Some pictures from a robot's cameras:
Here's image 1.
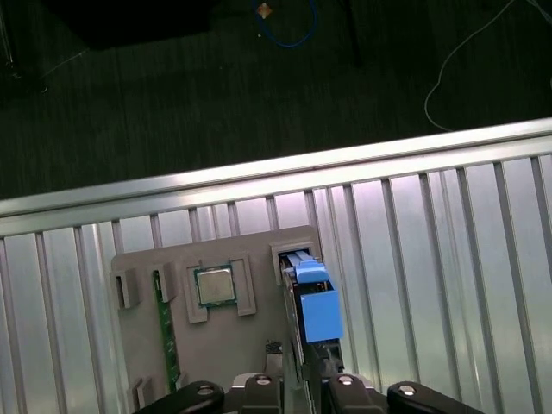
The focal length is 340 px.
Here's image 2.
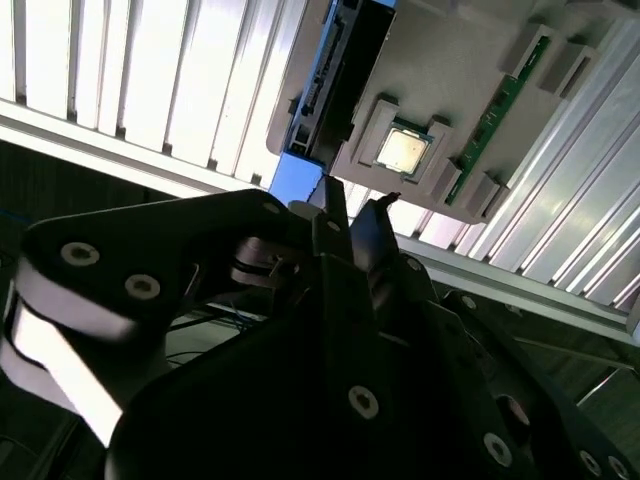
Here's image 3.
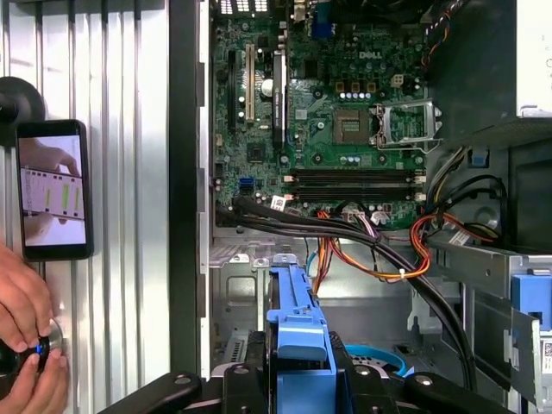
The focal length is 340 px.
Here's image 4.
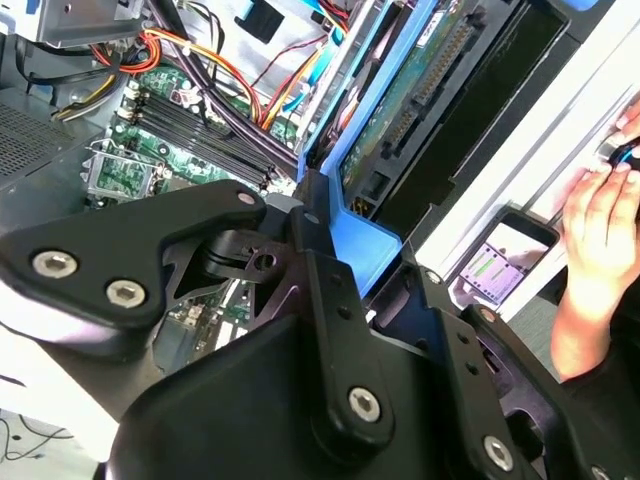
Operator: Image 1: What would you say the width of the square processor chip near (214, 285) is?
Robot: The estimated width of the square processor chip near (214, 285) is 3.6 cm.
